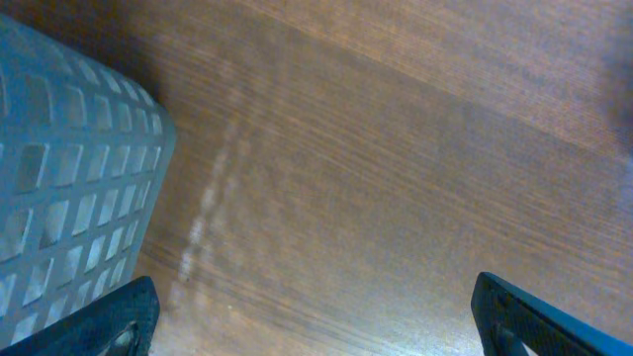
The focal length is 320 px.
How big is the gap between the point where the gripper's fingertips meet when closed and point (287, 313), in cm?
24.6

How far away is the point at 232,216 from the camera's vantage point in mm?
316

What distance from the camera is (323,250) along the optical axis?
1.015ft

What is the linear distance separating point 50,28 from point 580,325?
446 millimetres

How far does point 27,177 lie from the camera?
0.493ft

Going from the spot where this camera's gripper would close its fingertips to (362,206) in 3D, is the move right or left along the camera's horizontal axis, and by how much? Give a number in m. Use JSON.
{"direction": "right", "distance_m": 0.044}

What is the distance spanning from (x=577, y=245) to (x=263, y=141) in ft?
0.989

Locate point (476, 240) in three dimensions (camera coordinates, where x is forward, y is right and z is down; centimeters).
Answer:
(29.5, 14.7, 5.7)

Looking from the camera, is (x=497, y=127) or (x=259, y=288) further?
(x=259, y=288)

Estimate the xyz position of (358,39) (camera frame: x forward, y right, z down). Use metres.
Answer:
(0.291, 0.038, -0.127)

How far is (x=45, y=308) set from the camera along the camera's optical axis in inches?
7.73

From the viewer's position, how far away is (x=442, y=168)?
292 mm

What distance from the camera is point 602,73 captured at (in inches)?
10.74

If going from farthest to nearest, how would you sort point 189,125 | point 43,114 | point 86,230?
point 189,125 > point 86,230 > point 43,114

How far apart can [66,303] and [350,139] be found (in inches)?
9.78

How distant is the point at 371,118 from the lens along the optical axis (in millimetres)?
295

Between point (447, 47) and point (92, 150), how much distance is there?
284 mm

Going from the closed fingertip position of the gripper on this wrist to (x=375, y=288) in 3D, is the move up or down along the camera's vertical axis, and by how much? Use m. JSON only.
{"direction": "down", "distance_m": 0.071}

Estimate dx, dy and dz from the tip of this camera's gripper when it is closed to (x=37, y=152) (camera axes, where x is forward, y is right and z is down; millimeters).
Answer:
(56, -132, -46)

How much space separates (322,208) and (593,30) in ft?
0.916

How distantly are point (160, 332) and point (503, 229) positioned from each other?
1.167 feet

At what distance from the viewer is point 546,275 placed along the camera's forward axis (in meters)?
0.291

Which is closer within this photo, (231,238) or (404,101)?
(404,101)

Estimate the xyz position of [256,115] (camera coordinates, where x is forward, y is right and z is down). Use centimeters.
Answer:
(30.5, -5.7, -6.0)

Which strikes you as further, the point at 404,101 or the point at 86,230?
the point at 404,101

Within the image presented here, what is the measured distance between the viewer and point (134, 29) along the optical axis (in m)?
0.311

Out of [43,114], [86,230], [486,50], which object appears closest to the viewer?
[43,114]
